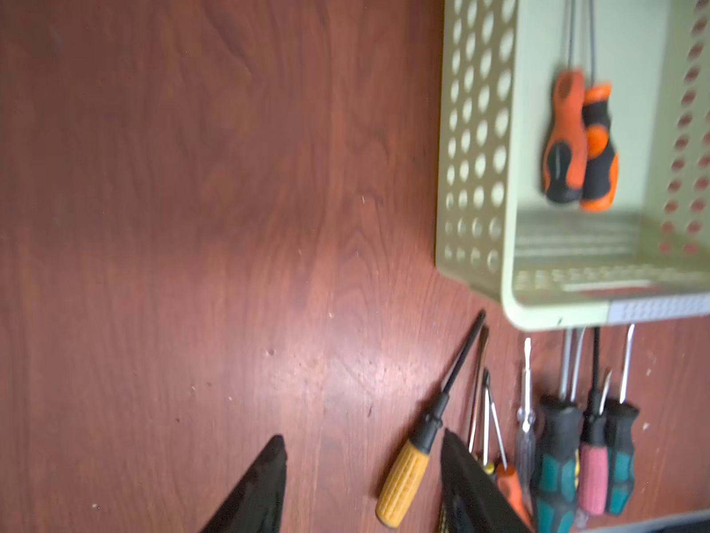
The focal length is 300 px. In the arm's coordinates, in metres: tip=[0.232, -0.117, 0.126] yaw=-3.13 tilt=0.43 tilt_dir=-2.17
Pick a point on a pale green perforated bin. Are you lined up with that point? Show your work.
Pale green perforated bin: at (688, 250)
Where the gripper would land: (320, 335)
Gap right in the image ≈ 0.268 m
Gap up in the image ≈ 0.052 m
Image right, in the arm's axes = (cos(yaw), sin(yaw)) = (cos(-3.13), sin(-3.13)) = (-1.000, -0.012)
Image up, in the arm's axes = (-sin(yaw), cos(yaw)) = (0.012, -1.000)
Move = gap right * image right + gap up * image up = 0.268 * (-1.000, -0.012) + 0.052 * (0.012, -1.000) = (-0.267, -0.055) m
Target = tip + move = (0.232, -0.117) + (-0.267, -0.055) = (-0.035, -0.172) m
Length of the move = sqrt((-0.267)^2 + (-0.055)^2) = 0.273 m
Lined up (within 0.02 m)? 0.273 >= 0.02, so no
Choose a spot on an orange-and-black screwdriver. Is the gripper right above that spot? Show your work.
Orange-and-black screwdriver: at (563, 163)
Where the gripper would land: (320, 335)
Gap right in the image ≈ 0.167 m
Gap up in the image ≈ 0.109 m
Image right, in the arm's axes = (cos(yaw), sin(yaw)) = (cos(-3.13), sin(-3.13)) = (-1.000, -0.012)
Image up, in the arm's axes = (-sin(yaw), cos(yaw)) = (0.012, -1.000)
Move = gap right * image right + gap up * image up = 0.167 * (-1.000, -0.012) + 0.109 * (0.012, -1.000) = (-0.166, -0.111) m
Target = tip + move = (0.232, -0.117) + (-0.166, -0.111) = (0.066, -0.228) m
Length of the move = sqrt((-0.166)^2 + (-0.111)^2) = 0.200 m
Lined up (within 0.02 m)? 0.200 >= 0.02, so no
